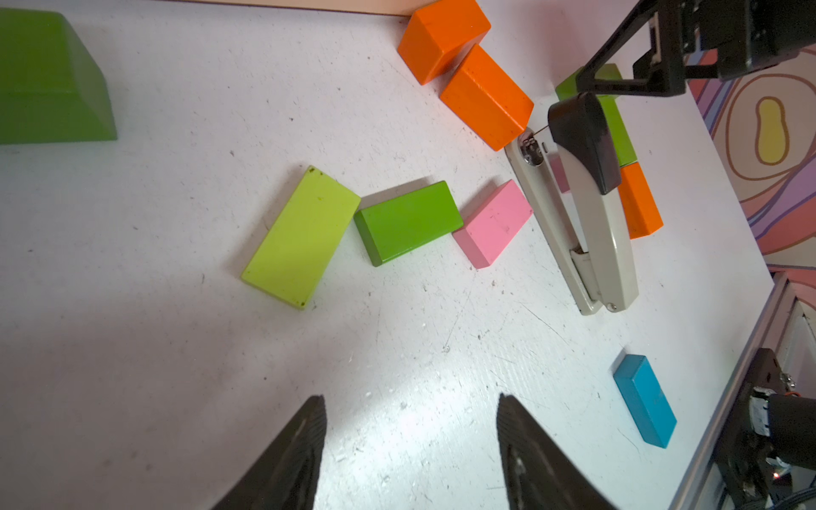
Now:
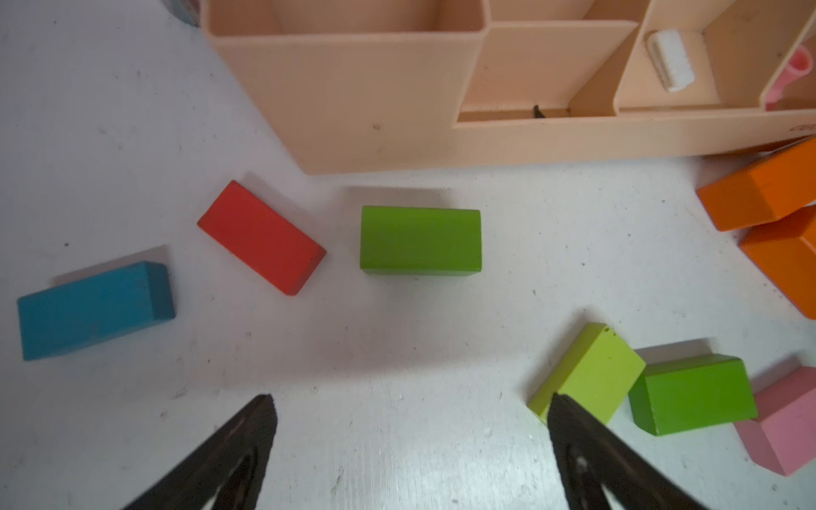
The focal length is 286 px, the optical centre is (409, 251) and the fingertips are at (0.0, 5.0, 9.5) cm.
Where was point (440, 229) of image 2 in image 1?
out of view
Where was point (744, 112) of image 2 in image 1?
out of view
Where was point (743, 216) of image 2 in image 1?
[426, 60]
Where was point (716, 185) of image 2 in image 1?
[405, 36]
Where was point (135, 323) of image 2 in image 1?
out of view
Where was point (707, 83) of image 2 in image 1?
out of view
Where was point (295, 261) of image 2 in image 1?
out of view
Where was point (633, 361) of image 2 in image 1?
[348, 197]
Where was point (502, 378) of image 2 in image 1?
[202, 258]
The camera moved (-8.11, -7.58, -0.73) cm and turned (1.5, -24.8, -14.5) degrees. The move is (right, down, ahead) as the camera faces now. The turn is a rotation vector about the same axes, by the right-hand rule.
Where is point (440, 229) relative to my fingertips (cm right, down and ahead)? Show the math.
Match in image 1: out of view, so can't triangulate
Estimated depth ≈ 14.1 cm
Right of the camera = (x − centre x) × depth / focal length = (440 − 409) × 14.1 / 286 = 1.5 cm
Down from the camera = (y − centre y) × depth / focal length = (229 − 251) × 14.1 / 286 = -1.1 cm
From the fingertips = (right, down, depth) − fingertips = (1.5, -1.1, 14.1) − (0.0, 5.0, 9.5) = (1.5, -6.1, 4.6) cm
Would closing now pinch that exact spot? no
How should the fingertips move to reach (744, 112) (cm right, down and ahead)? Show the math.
Match in image 1: out of view, so can't triangulate
Estimated depth ≈ 14.1 cm
Right of the camera ≈ 16.6 cm
Down from the camera ≈ -6.4 cm
From the fingertips = (right, down, depth) − fingertips = (16.6, -6.4, 14.1) − (0.0, 5.0, 9.5) = (16.6, -11.4, 4.6) cm
Would closing now pinch that exact spot? no
